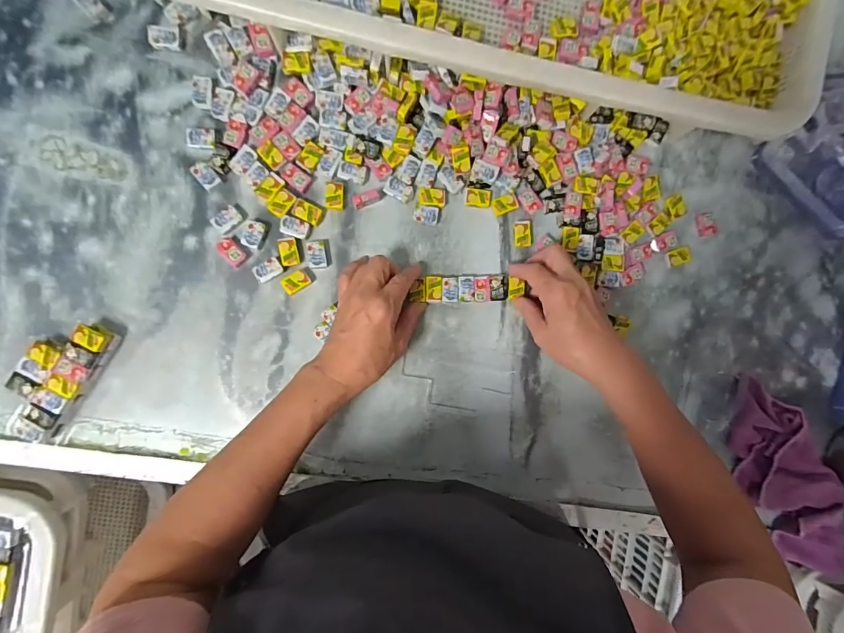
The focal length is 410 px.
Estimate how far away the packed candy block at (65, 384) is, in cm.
39.3
